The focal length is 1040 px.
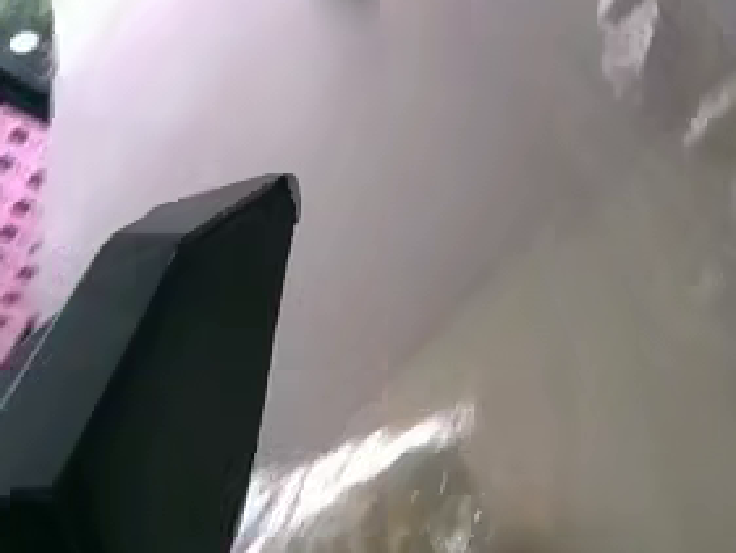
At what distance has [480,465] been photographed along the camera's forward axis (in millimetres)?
180

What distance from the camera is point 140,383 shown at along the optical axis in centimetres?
7.1

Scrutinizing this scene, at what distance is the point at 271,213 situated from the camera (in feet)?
0.316

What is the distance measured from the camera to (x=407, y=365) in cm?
20.2

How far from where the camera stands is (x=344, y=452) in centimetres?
20.9

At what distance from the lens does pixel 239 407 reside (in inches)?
3.46

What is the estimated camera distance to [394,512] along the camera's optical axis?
0.191 m

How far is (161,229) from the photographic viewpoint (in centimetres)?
8.1

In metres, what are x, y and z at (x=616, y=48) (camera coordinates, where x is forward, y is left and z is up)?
(0.170, -0.042, 0.039)

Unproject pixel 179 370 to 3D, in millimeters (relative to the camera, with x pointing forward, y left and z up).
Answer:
(76, 13, -6)

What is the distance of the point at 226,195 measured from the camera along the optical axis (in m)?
0.093
